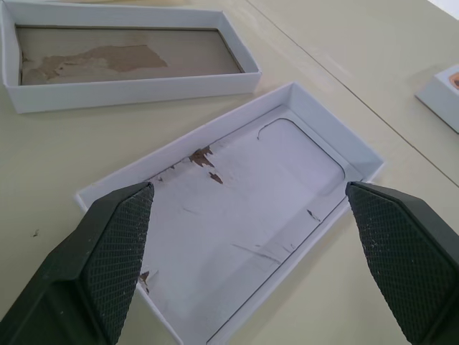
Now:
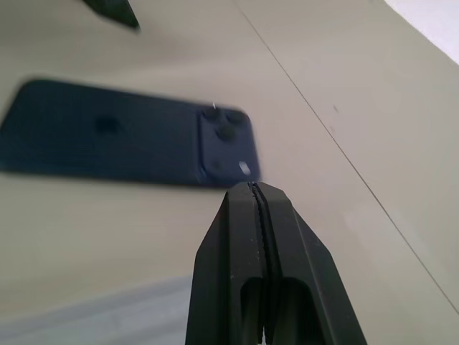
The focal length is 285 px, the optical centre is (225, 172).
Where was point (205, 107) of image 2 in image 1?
out of view
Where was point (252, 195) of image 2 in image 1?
on the gripper
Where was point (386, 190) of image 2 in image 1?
out of view
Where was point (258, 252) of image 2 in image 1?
on the gripper
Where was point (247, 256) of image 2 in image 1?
on the gripper
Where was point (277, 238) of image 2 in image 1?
on the gripper
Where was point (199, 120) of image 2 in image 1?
out of view
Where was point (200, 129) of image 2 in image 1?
out of view
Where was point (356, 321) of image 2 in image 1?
on the gripper
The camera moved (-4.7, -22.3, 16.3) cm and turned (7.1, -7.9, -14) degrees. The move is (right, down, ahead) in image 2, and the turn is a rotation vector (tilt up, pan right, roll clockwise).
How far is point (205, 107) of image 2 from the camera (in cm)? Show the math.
In image 1: out of view, so can't triangulate
Depth: about 21.8 cm
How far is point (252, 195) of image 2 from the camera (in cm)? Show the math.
In image 1: it moves with the camera, so can't triangulate
Depth: about 8.1 cm
